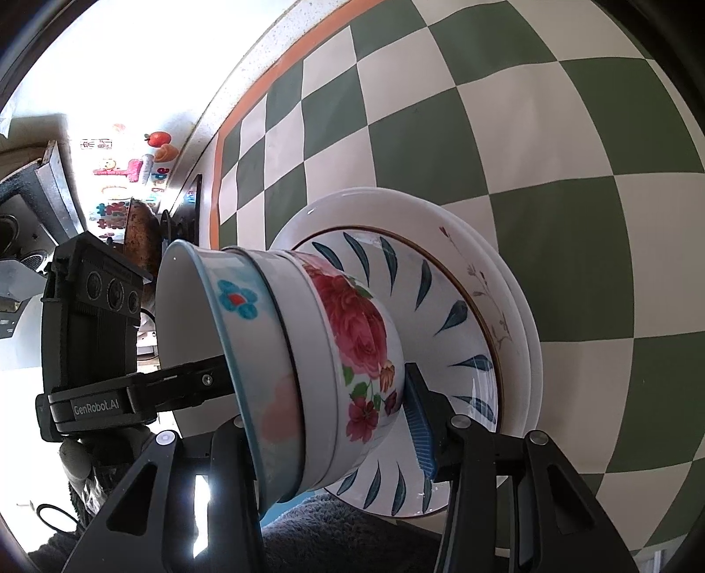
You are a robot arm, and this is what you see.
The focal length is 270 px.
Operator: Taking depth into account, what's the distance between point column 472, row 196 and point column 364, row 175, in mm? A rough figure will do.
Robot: 84 millimeters
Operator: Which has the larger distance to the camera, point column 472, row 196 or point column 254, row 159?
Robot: Point column 254, row 159
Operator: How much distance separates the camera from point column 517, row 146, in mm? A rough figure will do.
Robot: 111 millimeters
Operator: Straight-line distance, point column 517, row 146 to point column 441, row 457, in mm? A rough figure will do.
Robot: 150 millimeters
